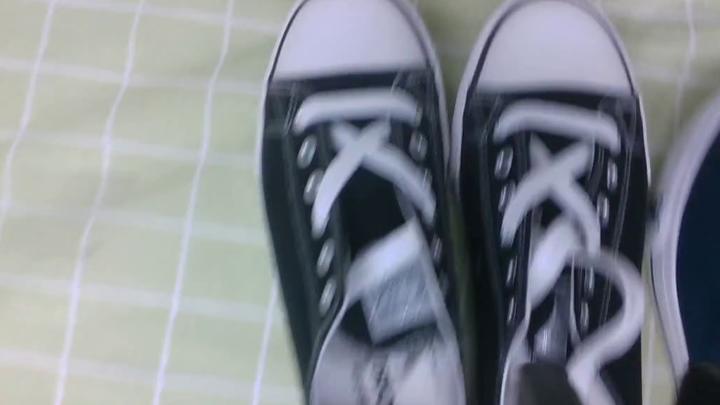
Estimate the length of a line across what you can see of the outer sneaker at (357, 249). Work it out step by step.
True span ≈ 7.4 cm
Edge pixels: (275, 256), (450, 243)
Apparent span = √((450 − 275)² + (256 − 243)²) = 175 px
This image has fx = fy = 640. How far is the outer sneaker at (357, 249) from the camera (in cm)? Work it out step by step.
Distance = focal length × true span ÷ apparent span = 640 × 7.4 ÷ 175 = 27.1 cm
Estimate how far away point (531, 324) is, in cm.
25.5
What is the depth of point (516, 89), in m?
0.28
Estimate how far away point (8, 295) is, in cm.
32.7
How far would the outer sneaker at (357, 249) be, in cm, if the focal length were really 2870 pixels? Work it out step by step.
Distance = focal length × true span ÷ apparent span = 2870 × 7.4 ÷ 175 = 121.4 cm
